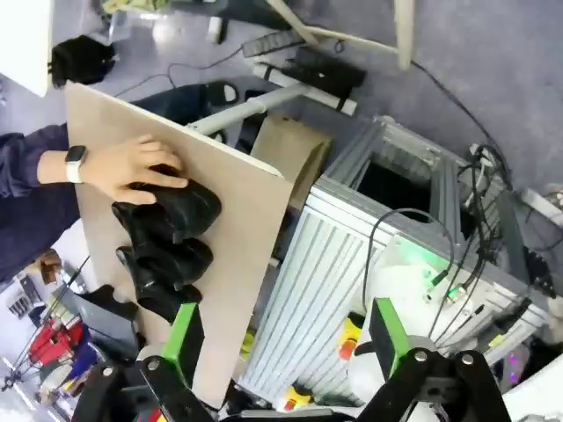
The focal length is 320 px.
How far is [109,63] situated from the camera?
159.7cm

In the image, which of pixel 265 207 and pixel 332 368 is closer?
pixel 265 207

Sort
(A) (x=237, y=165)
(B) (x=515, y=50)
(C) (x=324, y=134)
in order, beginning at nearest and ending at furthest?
(A) (x=237, y=165) → (B) (x=515, y=50) → (C) (x=324, y=134)

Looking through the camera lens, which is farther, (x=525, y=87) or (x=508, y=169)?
(x=508, y=169)

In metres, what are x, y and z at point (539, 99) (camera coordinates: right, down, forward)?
(0.974, -0.446, 0.868)

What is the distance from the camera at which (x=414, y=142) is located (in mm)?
1090

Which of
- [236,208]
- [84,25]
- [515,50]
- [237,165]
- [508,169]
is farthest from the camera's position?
[84,25]

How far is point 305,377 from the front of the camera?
99.5cm

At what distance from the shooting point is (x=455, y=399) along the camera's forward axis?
89mm

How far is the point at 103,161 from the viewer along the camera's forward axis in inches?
19.03

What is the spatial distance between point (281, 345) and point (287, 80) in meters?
1.015

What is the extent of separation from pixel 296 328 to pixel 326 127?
860 mm

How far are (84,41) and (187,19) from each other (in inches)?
25.89

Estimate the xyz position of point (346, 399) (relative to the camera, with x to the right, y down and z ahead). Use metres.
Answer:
(0.219, 0.630, 0.965)

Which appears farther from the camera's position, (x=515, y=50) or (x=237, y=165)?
(x=515, y=50)

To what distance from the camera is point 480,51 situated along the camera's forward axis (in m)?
0.899

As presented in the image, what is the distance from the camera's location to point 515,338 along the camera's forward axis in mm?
550

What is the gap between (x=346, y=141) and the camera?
1332 millimetres

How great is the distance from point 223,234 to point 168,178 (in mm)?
154

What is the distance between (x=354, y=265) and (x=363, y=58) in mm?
872

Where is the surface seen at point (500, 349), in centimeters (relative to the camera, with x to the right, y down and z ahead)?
(51.4, 31.1, 58.1)

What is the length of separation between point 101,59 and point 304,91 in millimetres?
1265

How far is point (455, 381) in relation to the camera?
8.6cm
